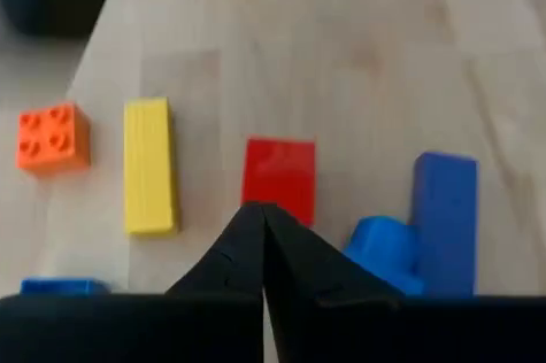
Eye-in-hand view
Q: is the yellow block seen at (148, 155) too wide for a gripper opening of 6 cm?
A: No.
Q: Assuming the camera doesn't move, which way should the long blue block seen at (445, 175) be pushed sideways so it sits in the horizontal centre of the image?
A: left
Q: To get to the long blue block seen at (445, 175) in this view, which way must the yellow block seen at (148, 155) slide, left or right?
A: right
Q: Which way must the red block seen at (279, 183) move to reach the yellow block seen at (148, 155), left or right?
A: left
